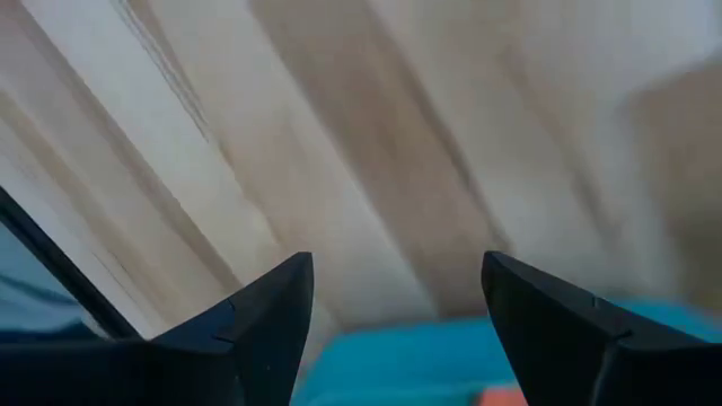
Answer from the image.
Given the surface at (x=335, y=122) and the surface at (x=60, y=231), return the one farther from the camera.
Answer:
The surface at (x=60, y=231) sits farther back.
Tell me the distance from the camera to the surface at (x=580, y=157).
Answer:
0.137 meters.
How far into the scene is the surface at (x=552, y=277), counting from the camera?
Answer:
I'd say 0.086 meters.
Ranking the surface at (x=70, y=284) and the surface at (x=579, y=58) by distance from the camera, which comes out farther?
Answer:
The surface at (x=70, y=284), it's more distant.
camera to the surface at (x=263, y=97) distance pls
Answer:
0.152 meters, roughly.
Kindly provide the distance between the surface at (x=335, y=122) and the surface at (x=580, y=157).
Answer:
It comes to 0.095 meters.
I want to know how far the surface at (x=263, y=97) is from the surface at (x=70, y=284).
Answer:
0.188 meters
